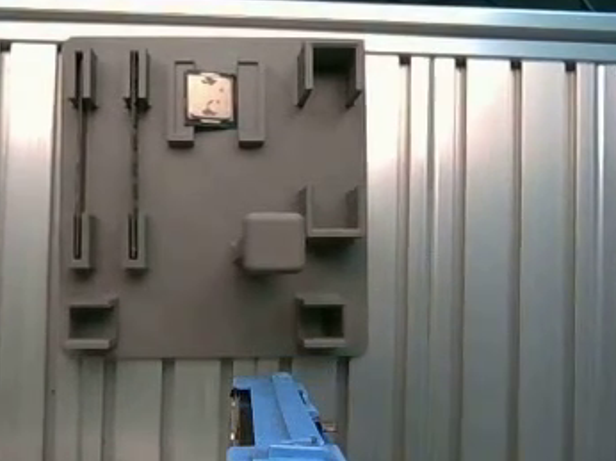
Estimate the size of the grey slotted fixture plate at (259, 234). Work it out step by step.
Actual span ≈ 21.4 cm
Edges: (212, 40), (212, 356)
Span in pixels = 356 - 40 = 316 px
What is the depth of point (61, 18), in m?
0.49
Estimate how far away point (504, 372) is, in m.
0.48
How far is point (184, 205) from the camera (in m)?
0.47
